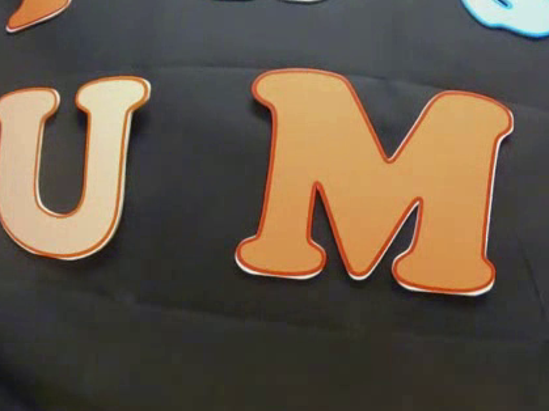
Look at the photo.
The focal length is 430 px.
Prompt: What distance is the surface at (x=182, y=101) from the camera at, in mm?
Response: Roughly 626 mm.

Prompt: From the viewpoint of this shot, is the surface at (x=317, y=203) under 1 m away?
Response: yes

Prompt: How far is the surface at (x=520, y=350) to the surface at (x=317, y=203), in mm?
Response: ~398 mm

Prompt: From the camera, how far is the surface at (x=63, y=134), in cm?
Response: It's 65.6 cm away.

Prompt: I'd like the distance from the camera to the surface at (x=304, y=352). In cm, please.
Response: Close to 58.4 cm.

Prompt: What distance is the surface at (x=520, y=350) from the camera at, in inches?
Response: Depth: 20.3 in.

